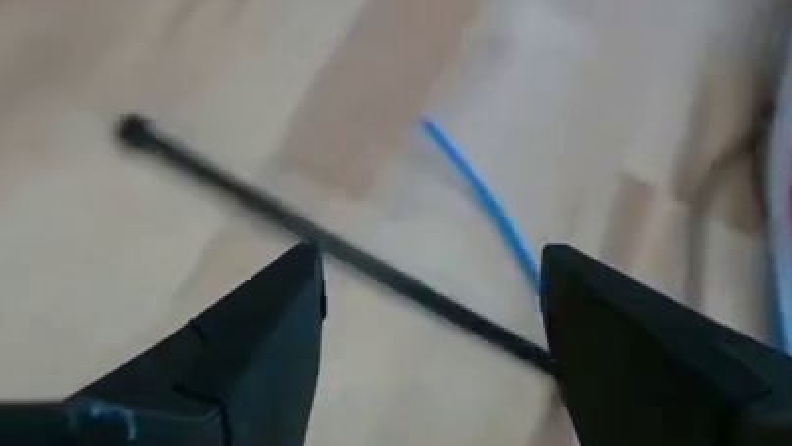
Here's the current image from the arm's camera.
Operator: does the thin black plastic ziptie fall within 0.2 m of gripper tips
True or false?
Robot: true
